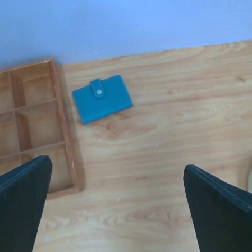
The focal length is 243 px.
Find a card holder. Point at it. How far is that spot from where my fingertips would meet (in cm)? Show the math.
Where the fingertips would meet: pixel (113, 167), depth ≈ 14.9 cm
Card holder: pixel (102, 99), depth ≈ 47.6 cm
Ahead = object depth - fingertip depth = 47.6 - 14.9 = 32.7 cm
Right of the fingertips ≈ -2.2 cm
Down from the fingertips ≈ -9.2 cm
Total distance = √(ahead² + right² + down²) = √(32.7² + (-2.2)² + (-9.2)²) = 34.0 cm
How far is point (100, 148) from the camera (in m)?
0.472
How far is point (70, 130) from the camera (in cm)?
47.7
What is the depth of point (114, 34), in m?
0.447
